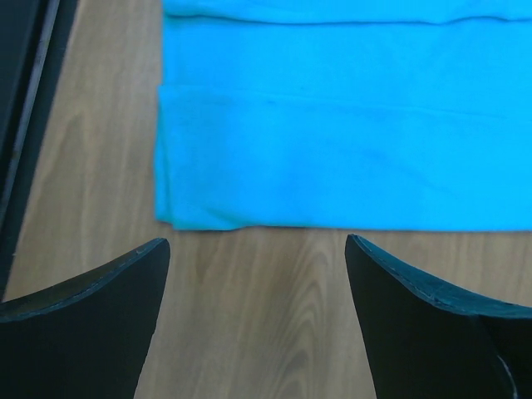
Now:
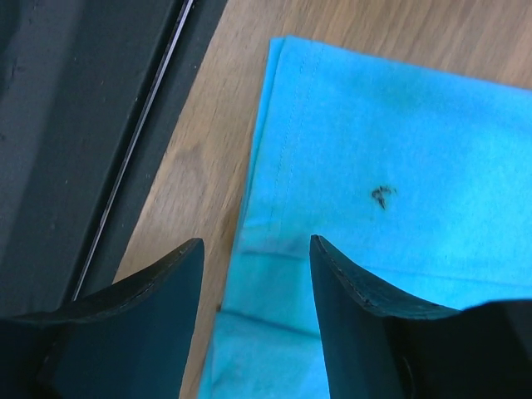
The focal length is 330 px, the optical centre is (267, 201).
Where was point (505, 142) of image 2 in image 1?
out of view
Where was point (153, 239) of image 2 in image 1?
[90, 34]
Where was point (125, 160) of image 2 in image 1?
out of view
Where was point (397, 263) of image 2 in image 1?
[294, 17]
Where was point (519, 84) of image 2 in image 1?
out of view
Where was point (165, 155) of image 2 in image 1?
out of view
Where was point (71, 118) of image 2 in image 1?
out of view
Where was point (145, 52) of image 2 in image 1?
out of view
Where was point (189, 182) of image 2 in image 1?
out of view
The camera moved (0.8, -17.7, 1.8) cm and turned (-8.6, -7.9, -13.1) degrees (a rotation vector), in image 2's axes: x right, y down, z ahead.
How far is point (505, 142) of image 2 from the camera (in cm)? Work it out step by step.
Match in image 1: out of view, so can't triangulate
Estimated depth ≈ 16.1 cm
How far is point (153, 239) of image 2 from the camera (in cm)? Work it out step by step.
Match in image 1: (90, 34)
Lens distortion: small
With the camera's turn undone = (90, 34) rotated by (8.6, 7.9, 13.1) degrees = (179, -55)
Shift in y = -55 - 239 = -294 px
Pixels from centre = -55 - 201 = -256 px
Depth = (focal length * move down - pixels from centre * move ahead) / shift = (330 * (-17.7) - (-256) * 1.8) / (-294) = (-5841 - (-460.8)) / (-294) = -5380.2 / (-294) = 18.3 cm
